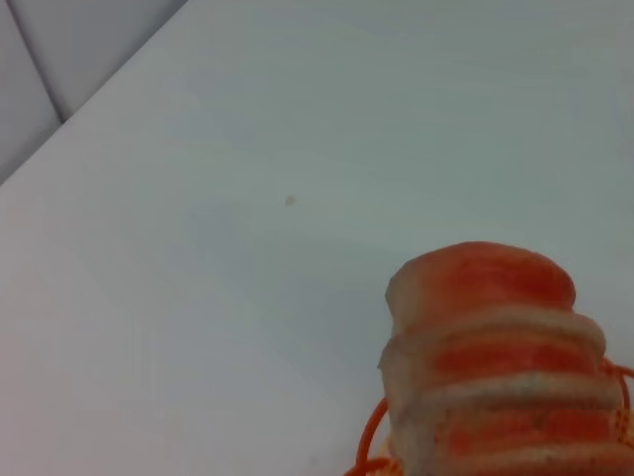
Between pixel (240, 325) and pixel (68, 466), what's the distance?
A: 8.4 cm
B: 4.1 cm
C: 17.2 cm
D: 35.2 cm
A: 8.4 cm

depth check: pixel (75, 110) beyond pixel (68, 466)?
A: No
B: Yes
B: Yes

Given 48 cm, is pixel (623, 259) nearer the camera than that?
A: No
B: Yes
B: Yes

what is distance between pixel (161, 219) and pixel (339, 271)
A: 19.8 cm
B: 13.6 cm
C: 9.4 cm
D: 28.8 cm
C: 9.4 cm

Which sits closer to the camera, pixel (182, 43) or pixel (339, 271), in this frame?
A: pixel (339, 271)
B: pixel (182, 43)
A: pixel (339, 271)

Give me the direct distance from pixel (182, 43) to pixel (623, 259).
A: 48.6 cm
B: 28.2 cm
B: 28.2 cm

